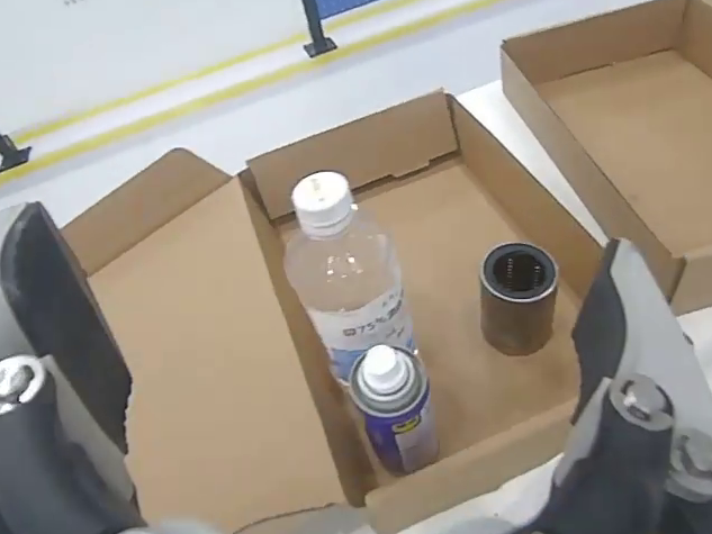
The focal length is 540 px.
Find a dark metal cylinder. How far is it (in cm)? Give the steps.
Position in the image: (517, 275)
Opposite edges: (519, 243), (519, 354)
Size in the image = 354 - 243 = 111 px
Real size: about 8.0 cm
Depth = focal length * real size / size in the image = 540 * 8.0 / 111 = 38.9 cm
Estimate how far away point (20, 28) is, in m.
2.097
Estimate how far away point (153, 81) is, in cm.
240.2
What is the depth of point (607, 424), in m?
0.079
